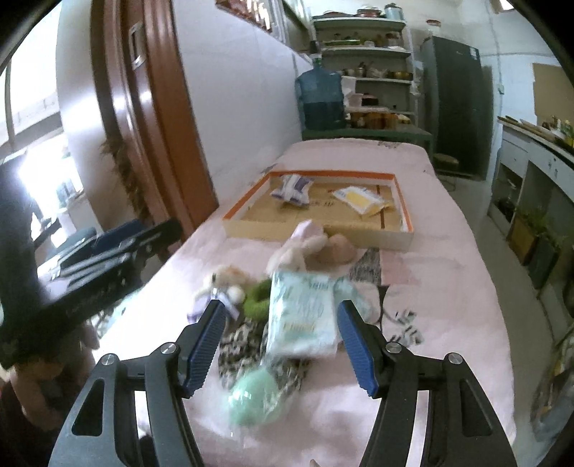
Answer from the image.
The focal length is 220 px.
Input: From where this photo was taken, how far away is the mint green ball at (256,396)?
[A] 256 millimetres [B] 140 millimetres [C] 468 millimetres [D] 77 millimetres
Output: B
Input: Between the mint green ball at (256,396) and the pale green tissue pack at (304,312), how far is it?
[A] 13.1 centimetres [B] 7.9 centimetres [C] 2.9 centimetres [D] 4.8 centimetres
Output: B
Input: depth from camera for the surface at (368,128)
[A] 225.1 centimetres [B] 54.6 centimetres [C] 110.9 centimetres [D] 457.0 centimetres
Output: C
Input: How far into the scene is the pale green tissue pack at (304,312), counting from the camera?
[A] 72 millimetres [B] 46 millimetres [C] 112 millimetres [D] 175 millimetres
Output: D
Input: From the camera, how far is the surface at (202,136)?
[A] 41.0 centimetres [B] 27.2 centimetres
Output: A
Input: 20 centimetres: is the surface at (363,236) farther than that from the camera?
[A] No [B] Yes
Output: B
